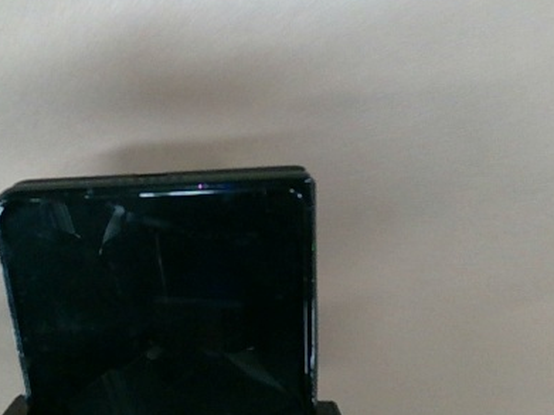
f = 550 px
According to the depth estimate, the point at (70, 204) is 4.6 inches from the camera.
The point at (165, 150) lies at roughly 7.3 inches from the camera.
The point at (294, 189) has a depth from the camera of 4.8 inches.
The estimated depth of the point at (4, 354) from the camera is 8.1 inches.
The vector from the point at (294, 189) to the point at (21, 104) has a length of 4.2 inches.
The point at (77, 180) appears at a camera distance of 4.7 inches.
